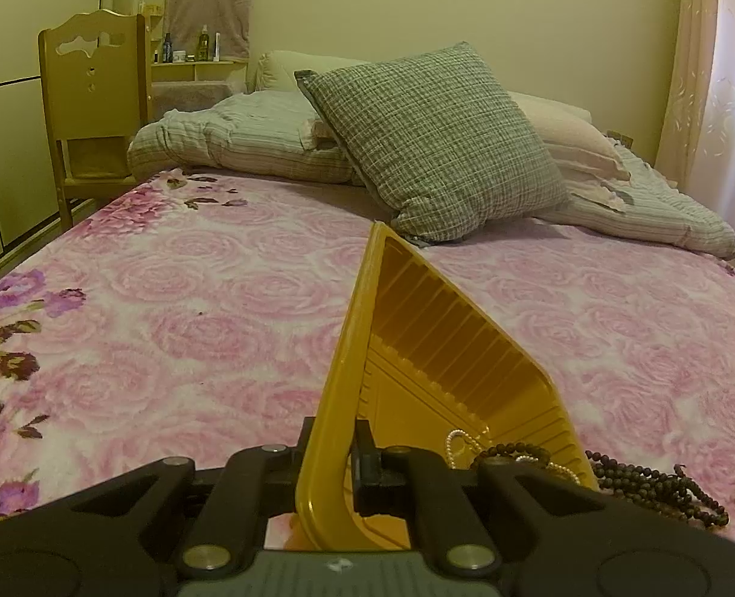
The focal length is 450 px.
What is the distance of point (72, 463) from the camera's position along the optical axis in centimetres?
24.2

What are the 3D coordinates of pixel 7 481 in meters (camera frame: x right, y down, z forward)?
(-0.239, 0.121, 0.210)

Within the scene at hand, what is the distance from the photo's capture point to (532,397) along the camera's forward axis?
1.180 feet

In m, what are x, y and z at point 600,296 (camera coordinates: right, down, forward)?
(0.373, -0.007, 0.654)

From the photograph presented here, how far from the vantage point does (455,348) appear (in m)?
0.358

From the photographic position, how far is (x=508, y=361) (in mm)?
364

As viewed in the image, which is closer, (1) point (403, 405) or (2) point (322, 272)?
(1) point (403, 405)

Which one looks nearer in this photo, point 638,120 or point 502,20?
point 502,20

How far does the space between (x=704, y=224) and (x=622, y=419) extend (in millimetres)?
928

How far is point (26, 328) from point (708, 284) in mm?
1200

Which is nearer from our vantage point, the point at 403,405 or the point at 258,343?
the point at 403,405

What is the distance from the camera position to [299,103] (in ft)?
4.346

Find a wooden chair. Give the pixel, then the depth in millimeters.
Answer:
(94,97), 1041 millimeters

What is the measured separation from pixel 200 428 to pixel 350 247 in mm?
397

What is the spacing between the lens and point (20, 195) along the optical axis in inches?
52.39

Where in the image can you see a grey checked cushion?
(442, 142)

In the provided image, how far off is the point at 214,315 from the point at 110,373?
0.429 ft

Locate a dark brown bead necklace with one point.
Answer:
(651, 484)

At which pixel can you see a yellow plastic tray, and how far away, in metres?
(449, 352), 0.358 metres

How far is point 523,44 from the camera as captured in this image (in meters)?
1.797

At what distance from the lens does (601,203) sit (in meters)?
0.922

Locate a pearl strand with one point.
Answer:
[455,442]
